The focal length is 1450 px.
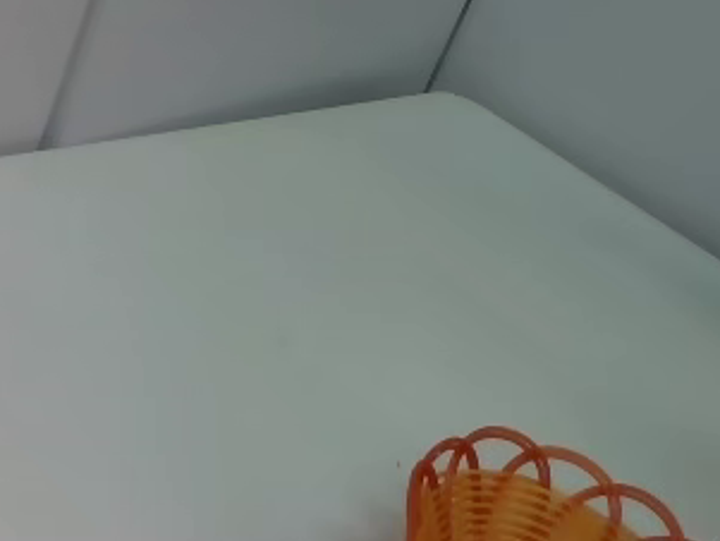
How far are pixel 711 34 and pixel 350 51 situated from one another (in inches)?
9.12

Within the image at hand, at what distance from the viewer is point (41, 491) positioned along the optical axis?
47.9 cm

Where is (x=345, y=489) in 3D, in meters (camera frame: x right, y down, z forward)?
(-0.006, 0.083, 0.551)

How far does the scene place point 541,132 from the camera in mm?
1018

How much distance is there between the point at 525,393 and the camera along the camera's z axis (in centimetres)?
67.9

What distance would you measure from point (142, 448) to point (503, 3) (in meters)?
0.58

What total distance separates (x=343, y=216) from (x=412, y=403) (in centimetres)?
16.7

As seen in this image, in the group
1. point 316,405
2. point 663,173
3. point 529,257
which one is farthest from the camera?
point 663,173

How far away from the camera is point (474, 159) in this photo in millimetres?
927

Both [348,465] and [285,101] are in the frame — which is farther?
[285,101]

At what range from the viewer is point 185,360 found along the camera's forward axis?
582mm

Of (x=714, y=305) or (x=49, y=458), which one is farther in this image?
(x=714, y=305)

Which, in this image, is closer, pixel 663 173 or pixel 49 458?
pixel 49 458

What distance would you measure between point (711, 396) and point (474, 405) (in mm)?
175

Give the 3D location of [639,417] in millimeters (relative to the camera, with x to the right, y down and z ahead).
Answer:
(137, 72, 705)

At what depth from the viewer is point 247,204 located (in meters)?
0.73

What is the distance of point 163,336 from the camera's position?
59.2 centimetres

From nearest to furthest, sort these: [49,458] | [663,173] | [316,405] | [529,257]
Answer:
1. [49,458]
2. [316,405]
3. [529,257]
4. [663,173]

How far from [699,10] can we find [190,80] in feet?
1.16

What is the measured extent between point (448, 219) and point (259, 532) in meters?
0.35

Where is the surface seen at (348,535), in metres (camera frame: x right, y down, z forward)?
(-0.004, 0.097, 0.527)

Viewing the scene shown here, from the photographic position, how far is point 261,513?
20.36 inches

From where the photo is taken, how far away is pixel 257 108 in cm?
85.0
